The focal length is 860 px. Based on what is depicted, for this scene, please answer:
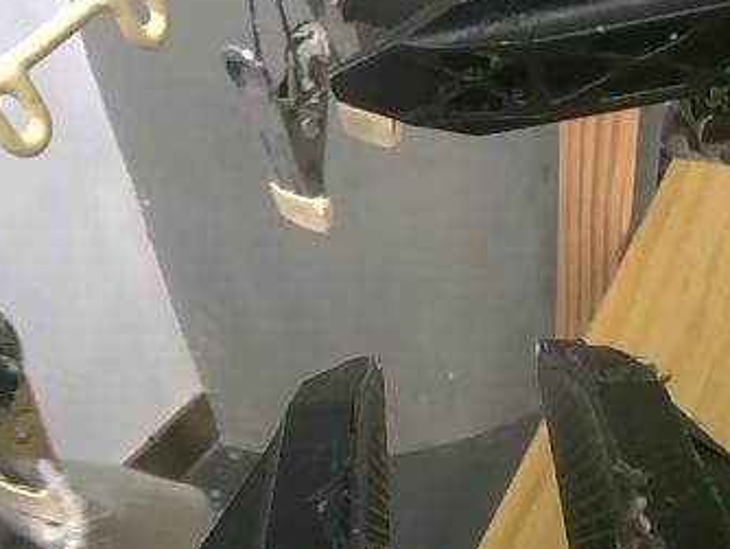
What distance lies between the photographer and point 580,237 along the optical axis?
21.06 inches

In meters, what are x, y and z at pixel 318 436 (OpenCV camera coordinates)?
(-0.004, 0.015, 0.081)

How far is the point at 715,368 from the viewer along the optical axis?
41.7 centimetres

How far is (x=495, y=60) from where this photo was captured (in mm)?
143

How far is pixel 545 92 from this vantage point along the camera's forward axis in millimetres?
147

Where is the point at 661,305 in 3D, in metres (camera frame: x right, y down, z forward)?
(0.162, 0.017, 0.460)

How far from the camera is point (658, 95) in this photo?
0.150 m

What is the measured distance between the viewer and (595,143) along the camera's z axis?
0.487 m

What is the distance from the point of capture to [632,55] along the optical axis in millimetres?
142

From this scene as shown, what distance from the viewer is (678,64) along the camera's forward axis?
0.144 m

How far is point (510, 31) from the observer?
0.141m
